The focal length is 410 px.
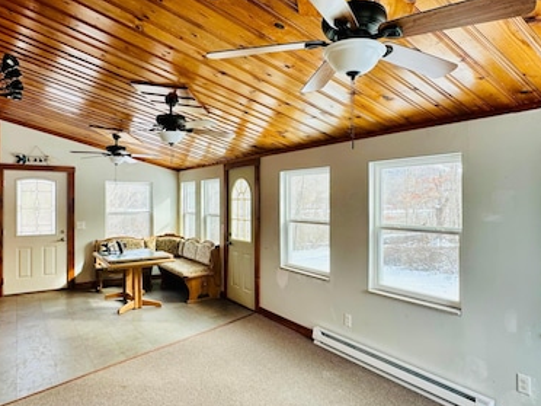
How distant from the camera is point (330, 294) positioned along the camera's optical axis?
13.7 ft

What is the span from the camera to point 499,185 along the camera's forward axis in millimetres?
2749

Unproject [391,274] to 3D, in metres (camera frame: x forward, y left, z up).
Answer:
(3.65, -1.09, -0.64)

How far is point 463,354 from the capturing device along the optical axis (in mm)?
2952

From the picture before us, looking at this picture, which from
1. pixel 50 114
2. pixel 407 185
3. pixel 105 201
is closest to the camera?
pixel 407 185

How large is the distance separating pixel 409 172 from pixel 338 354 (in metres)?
1.84

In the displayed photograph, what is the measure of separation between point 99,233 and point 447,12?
6733mm

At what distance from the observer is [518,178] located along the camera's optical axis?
104 inches

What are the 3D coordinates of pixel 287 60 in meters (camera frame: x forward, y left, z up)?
(2.50, -0.10, 0.87)

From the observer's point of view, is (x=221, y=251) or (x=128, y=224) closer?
(x=221, y=251)

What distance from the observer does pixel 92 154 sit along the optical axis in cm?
674

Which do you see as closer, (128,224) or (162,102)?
(162,102)

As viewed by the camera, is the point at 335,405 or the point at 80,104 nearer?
the point at 335,405

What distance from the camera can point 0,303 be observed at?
5.73 meters

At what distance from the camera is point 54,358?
12.5 ft

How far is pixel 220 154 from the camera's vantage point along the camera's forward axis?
19.6 ft

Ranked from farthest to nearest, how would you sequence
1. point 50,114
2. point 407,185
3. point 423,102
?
point 50,114, point 407,185, point 423,102

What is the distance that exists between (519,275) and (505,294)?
167 millimetres

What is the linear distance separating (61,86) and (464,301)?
13.2 feet

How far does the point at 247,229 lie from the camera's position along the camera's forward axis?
573cm

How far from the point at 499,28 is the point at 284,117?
2026mm

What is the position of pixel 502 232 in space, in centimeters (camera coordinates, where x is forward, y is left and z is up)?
(273, -156, -20)

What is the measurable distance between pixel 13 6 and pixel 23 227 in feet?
15.3
